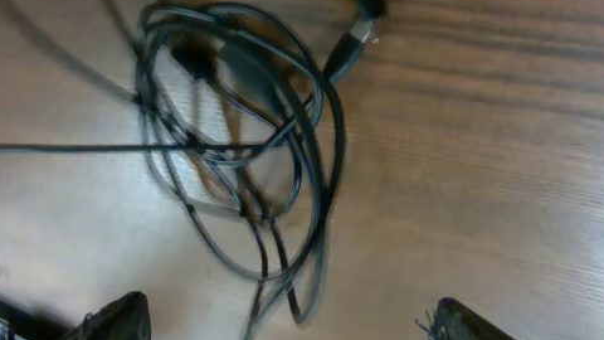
The z-distance from the camera to the surface at [315, 267] is two hundred thirty millimetres.
Relative to the camera, the surface at [198, 301] sits at a depth of three hundred millimetres.
As the crow flies, the surface at [315, 267] to the surface at [198, 301] is one hundred seventeen millimetres.
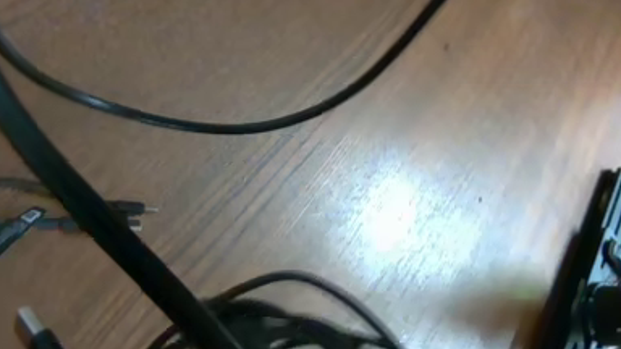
The z-distance from the camera to the surface at [550, 325] is five hundred seventeen millimetres.
Relative to the camera, the surface at [620, 23] sits at a depth of seven hundred seventeen millimetres.
As the crow flies, the surface at [620, 23] to the surface at [550, 325] is four hundred fifty-seven millimetres.
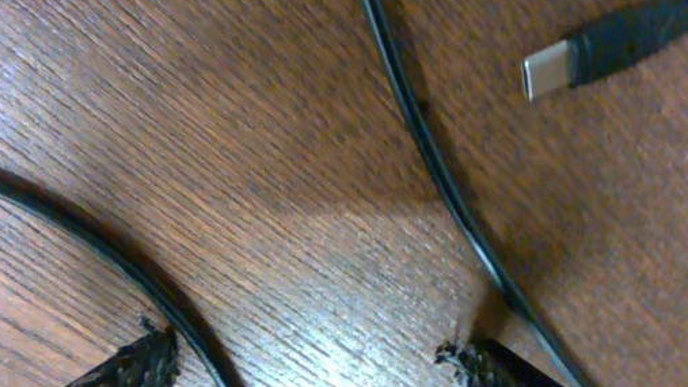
The z-distance from the camera to the surface at [21, 125] is eighty-one millimetres.
Relative to the camera, the surface at [581, 107] sits at a depth of eighty-three millimetres.
As the crow flies, the surface at [21, 125] to the surface at [581, 107] is one hundred five millimetres.
